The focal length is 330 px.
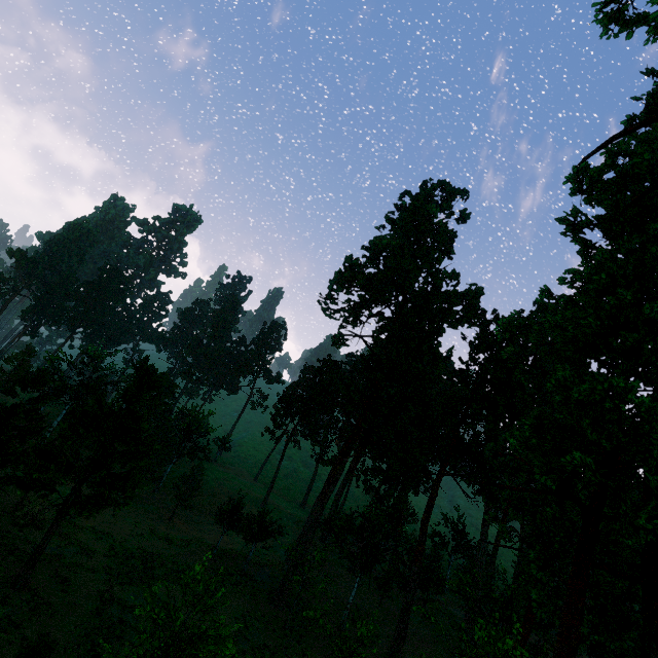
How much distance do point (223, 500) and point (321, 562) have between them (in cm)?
2624

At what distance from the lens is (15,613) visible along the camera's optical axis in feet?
45.2

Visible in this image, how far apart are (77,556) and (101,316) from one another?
62.1 m

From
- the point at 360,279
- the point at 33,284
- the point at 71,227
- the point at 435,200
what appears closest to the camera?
the point at 360,279

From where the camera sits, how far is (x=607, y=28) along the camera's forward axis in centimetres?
1255

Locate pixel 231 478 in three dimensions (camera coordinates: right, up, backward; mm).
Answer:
(-16058, -24724, -54375)

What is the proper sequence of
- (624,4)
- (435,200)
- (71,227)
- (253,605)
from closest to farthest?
(624,4), (253,605), (435,200), (71,227)

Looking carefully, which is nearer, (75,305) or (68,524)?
(68,524)

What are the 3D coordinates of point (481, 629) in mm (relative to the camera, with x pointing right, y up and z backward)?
(8563, -16867, -18453)

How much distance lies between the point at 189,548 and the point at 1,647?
18497 millimetres

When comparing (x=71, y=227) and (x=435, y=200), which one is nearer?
(x=435, y=200)

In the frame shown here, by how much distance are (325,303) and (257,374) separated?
29.8 m

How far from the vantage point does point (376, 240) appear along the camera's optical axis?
116 feet

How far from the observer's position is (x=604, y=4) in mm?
11875

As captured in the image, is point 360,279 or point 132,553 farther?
point 360,279

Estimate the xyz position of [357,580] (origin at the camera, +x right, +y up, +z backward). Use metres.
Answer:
(2.32, -20.67, -27.05)

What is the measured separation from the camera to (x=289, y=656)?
20031mm

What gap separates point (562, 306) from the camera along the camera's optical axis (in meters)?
14.5

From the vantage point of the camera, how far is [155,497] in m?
41.4

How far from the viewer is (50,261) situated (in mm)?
70312

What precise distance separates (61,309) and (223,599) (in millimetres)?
68803

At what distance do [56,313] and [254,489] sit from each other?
188 ft

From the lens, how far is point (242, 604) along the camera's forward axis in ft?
74.2
